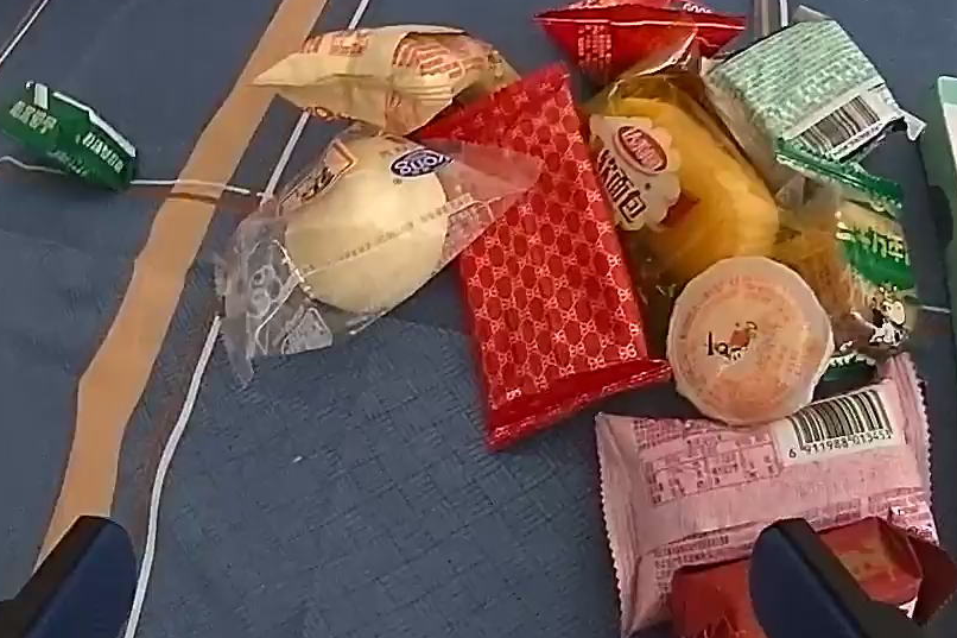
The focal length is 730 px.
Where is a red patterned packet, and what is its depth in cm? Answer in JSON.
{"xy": [547, 260], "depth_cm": 22.4}
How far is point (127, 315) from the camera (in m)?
0.26
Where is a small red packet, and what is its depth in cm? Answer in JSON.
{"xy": [726, 617], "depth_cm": 15.1}
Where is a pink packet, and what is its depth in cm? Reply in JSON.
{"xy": [761, 486], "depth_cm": 17.1}
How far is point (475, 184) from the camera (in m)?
0.21
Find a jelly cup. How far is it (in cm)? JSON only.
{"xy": [749, 338], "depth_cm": 19.1}
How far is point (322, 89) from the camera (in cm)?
22.4
